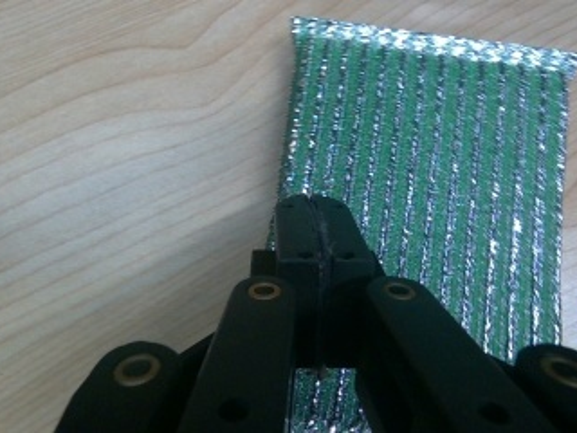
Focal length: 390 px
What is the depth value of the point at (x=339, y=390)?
96 mm.

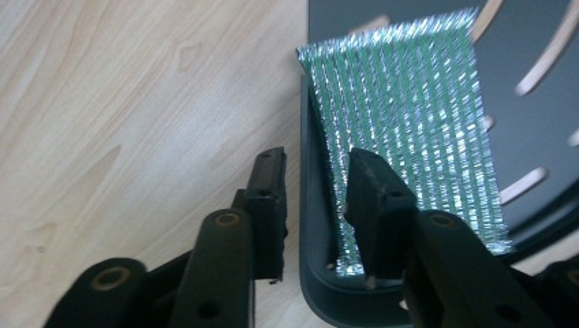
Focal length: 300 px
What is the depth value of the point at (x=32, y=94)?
196 mm.

